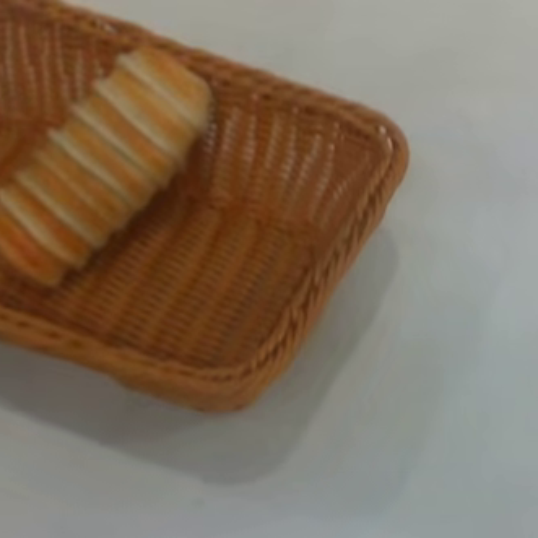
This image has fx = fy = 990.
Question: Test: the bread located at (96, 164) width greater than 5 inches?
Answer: Nope.

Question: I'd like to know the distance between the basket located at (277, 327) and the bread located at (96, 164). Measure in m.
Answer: About 0.156 metres.

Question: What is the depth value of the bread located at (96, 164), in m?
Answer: About 0.524 metres.

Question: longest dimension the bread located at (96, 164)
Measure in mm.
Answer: About 141 millimetres.

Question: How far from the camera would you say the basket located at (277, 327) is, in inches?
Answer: About 17.5 inches.

